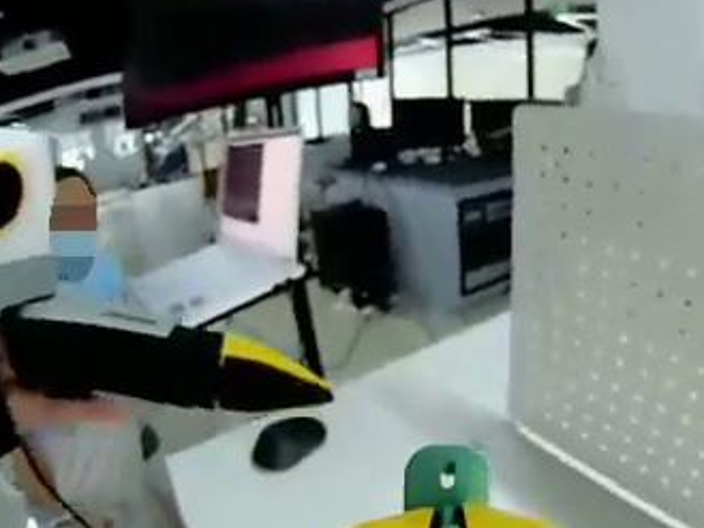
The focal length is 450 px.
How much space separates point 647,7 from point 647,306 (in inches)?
101.85

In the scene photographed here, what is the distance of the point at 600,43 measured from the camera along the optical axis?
2170 mm

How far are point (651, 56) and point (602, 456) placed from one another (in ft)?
8.299

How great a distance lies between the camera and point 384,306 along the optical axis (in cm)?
277.9

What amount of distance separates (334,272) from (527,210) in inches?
98.49

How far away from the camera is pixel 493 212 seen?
2446mm

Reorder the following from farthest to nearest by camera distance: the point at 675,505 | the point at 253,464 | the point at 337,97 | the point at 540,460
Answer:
the point at 337,97 > the point at 253,464 > the point at 540,460 > the point at 675,505

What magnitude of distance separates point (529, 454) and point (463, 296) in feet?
6.740

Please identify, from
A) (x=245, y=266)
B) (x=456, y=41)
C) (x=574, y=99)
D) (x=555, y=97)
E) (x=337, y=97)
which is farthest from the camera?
(x=337, y=97)

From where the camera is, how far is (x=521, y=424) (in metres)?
0.488

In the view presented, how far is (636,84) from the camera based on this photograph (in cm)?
209.4

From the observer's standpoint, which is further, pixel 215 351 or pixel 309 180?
pixel 309 180

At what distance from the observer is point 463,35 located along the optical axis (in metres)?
4.107

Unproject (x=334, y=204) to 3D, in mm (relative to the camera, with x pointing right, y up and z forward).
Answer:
(-116, 384, 2914)

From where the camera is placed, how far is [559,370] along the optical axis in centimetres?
41.5

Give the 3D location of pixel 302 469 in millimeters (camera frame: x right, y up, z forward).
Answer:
(-65, -236, 491)

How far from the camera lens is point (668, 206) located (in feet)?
0.901

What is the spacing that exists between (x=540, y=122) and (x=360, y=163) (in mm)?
2686

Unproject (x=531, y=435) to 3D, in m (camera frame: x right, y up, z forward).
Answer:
(0.205, -0.202, 0.474)

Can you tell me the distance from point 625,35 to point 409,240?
5.960ft

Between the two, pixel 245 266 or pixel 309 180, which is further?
pixel 309 180

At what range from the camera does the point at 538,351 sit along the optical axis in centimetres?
43.8

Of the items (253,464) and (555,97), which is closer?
(253,464)
